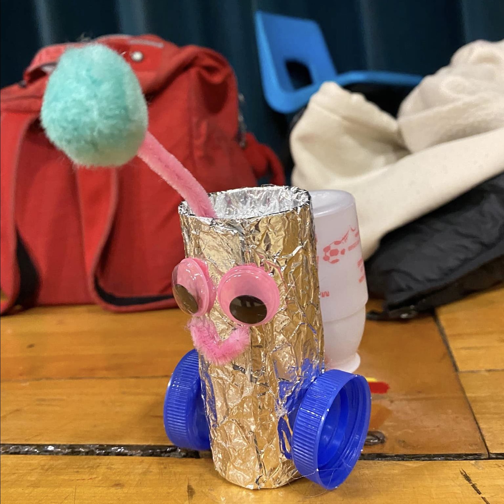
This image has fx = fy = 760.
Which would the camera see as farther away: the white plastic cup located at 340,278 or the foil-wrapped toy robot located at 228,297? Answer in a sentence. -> Of the white plastic cup located at 340,278 and the foil-wrapped toy robot located at 228,297, the one with the larger depth is the white plastic cup.
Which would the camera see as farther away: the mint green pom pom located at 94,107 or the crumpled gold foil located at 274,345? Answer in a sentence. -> Of the mint green pom pom located at 94,107 and the crumpled gold foil located at 274,345, the one with the larger depth is the crumpled gold foil.
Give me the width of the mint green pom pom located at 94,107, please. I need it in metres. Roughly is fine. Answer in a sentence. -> The width of the mint green pom pom located at 94,107 is 0.04 m.
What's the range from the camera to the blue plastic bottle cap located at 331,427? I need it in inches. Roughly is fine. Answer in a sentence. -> The z-distance from the camera to the blue plastic bottle cap located at 331,427 is 11 in.
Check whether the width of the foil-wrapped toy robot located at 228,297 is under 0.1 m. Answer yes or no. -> Yes.
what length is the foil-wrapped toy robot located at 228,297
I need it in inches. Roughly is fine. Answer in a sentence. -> The span of the foil-wrapped toy robot located at 228,297 along its longest direction is 7 in.
